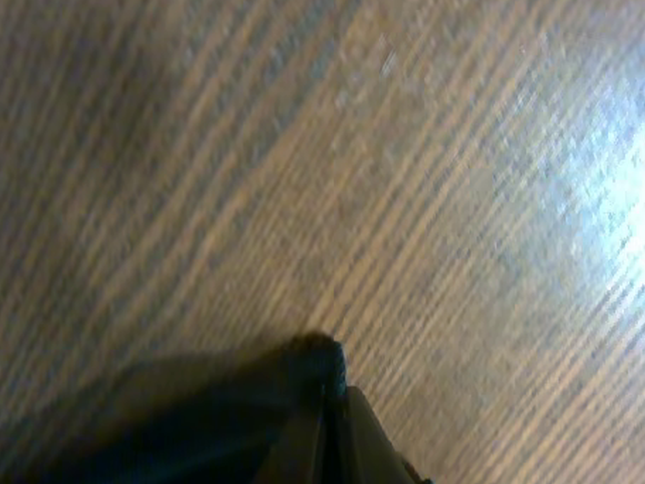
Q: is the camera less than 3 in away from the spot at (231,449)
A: no
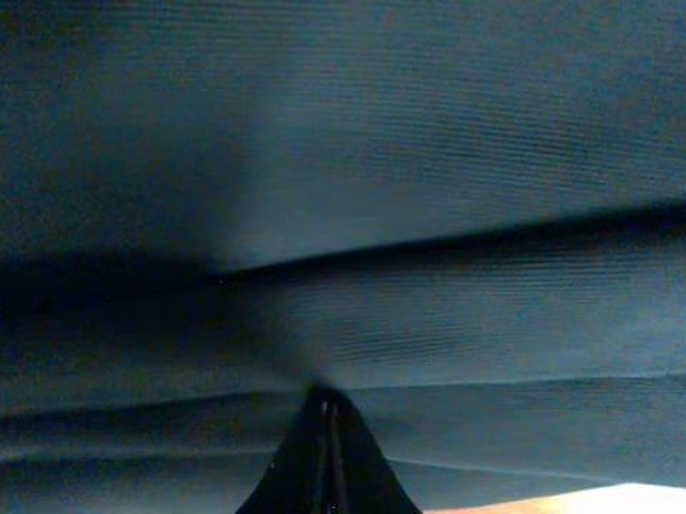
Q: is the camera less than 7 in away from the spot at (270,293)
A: yes
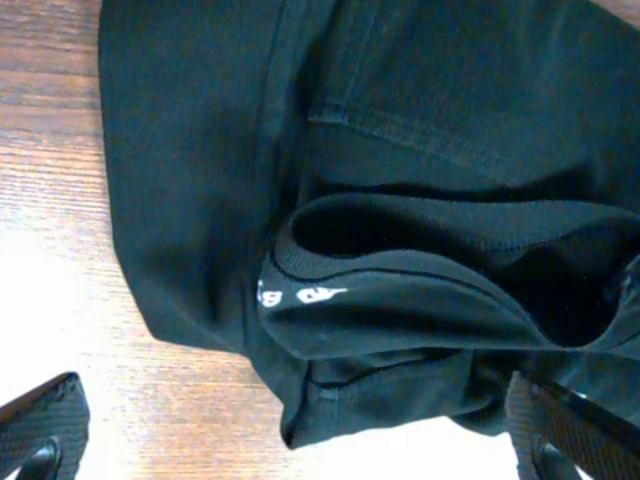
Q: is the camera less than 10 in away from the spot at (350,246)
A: yes
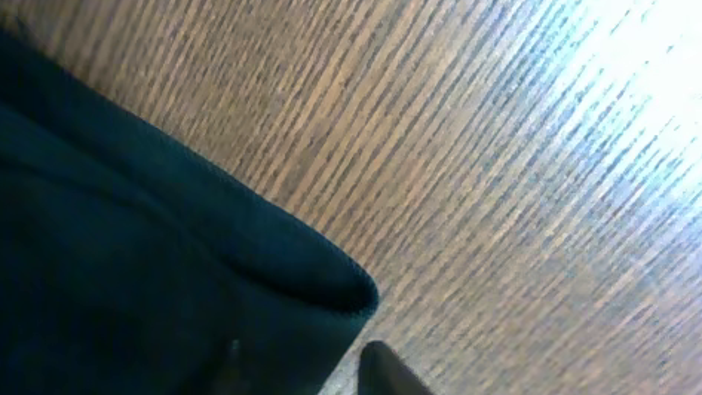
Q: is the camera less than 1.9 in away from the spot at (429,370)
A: no
